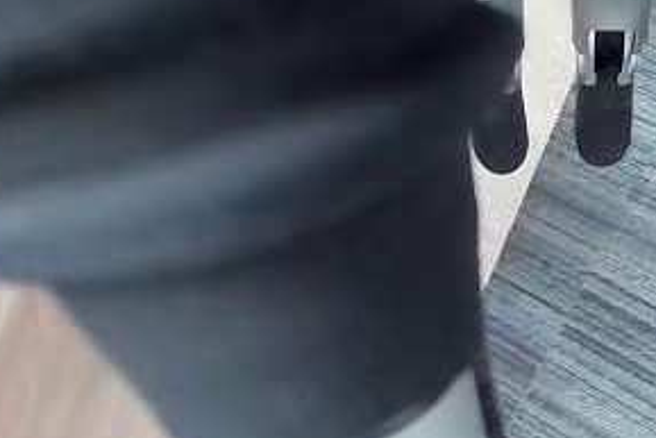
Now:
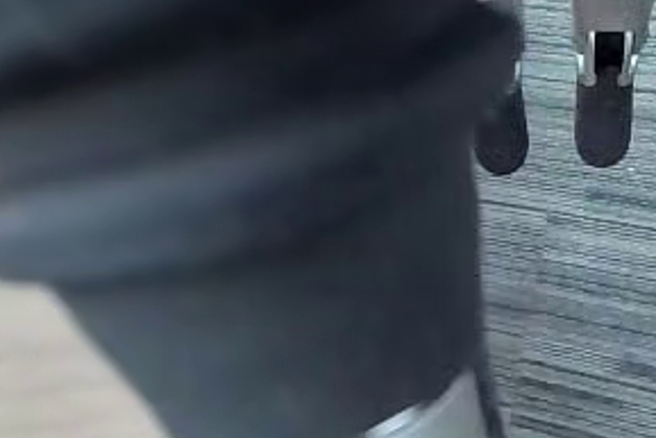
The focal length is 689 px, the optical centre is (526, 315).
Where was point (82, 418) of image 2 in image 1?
hidden
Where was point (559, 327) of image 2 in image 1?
[638, 252]
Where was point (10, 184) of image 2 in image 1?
on the gripper
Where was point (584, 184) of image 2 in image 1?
out of view
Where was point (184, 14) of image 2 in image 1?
on the gripper
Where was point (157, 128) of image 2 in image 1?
on the gripper
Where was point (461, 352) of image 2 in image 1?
on the gripper
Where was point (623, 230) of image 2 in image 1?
out of view
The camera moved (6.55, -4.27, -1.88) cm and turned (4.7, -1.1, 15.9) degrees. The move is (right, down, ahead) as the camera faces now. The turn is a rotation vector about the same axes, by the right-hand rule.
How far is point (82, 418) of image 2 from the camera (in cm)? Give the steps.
Match in image 1: hidden, so can't triangulate
Depth ~ 32.5 cm
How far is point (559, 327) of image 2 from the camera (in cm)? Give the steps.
Match in image 1: (638, 252)
Lens distortion: small
With the camera's turn undone = (638, 252) rotated by (-4.7, 1.1, -15.9) degrees = (637, 278)
Shift in x = 637 - 559 = 78 px
Pixels from centre = 637 - 526 = 111 px
Depth = (focal length * move right - pixels from centre * move ahead) / shift = (689 * 6.55 - 111 * (-1.88)) / 78 = (4512.95 - (-208.68)) / 78 = 4721.63 / 78 = 60.5 cm
